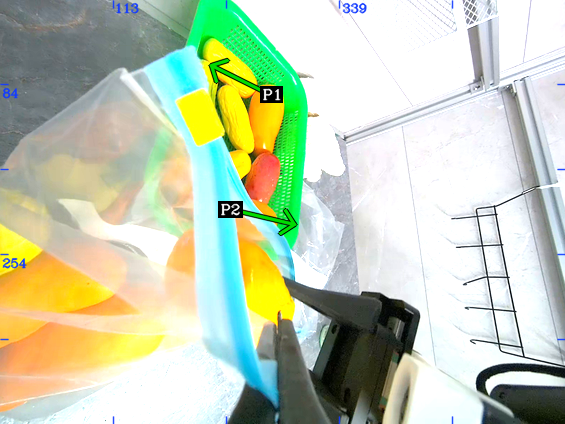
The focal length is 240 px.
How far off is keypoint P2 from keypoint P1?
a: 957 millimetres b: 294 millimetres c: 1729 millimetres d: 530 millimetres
b
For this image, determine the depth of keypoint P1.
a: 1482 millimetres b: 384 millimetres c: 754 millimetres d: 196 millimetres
b
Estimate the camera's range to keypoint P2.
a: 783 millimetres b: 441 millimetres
b
